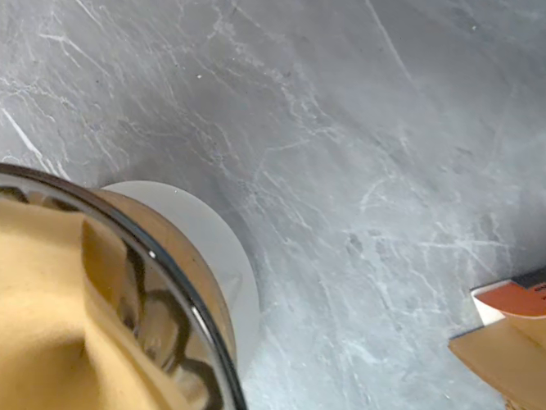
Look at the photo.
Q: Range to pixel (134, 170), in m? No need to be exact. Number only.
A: 0.26
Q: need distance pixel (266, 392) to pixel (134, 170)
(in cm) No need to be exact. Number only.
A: 11
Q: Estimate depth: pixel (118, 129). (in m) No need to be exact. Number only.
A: 0.26
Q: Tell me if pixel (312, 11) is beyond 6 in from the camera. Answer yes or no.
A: yes
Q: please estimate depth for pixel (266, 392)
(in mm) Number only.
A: 266
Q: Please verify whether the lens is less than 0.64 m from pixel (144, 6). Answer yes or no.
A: yes
